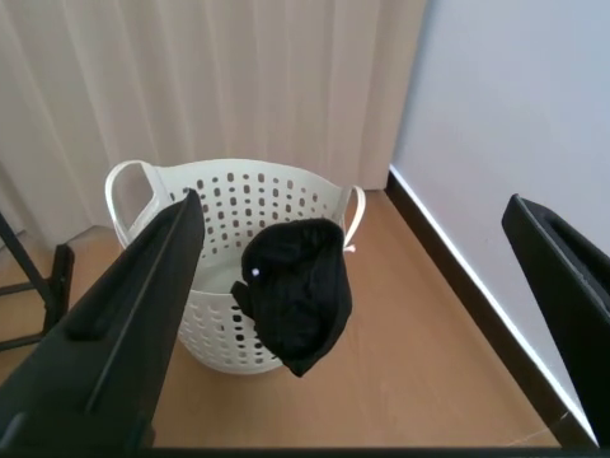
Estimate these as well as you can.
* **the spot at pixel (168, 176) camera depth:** 85.8 centimetres
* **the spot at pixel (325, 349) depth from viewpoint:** 60.8 centimetres
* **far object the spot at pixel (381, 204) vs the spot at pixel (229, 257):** the spot at pixel (381, 204)
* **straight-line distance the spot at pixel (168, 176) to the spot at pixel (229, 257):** 30.0 centimetres
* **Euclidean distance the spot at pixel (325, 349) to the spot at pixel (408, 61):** 78.3 centimetres
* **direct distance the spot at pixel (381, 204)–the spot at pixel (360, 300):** 41.0 centimetres
